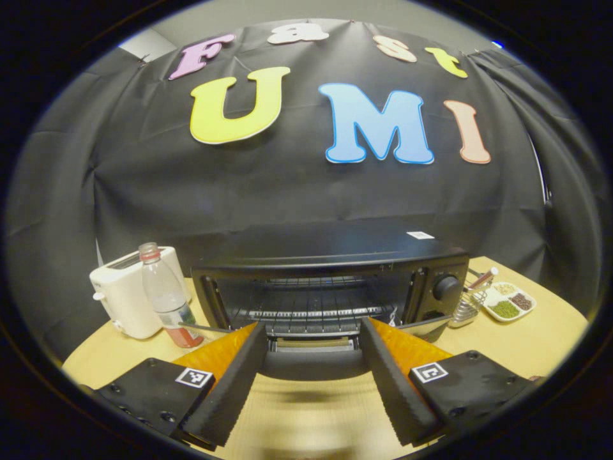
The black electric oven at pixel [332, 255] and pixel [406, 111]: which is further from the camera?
Pixel [406, 111], it's more distant.
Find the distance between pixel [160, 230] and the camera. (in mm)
Approximately 556 mm.
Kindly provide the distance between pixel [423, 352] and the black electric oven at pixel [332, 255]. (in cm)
I'd say 16.5 cm.
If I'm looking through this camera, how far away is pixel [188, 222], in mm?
558 mm.
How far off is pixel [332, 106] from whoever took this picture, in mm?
Somewhere near 501 mm.
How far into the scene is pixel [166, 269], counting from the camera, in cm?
Approximately 23.8 cm.
